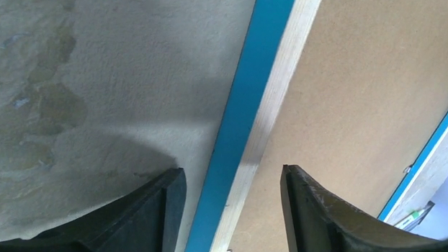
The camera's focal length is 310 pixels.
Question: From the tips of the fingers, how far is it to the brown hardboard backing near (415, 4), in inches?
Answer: 6.3in

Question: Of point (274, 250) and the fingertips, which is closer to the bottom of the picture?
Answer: point (274, 250)

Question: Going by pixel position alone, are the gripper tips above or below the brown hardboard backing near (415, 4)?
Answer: below

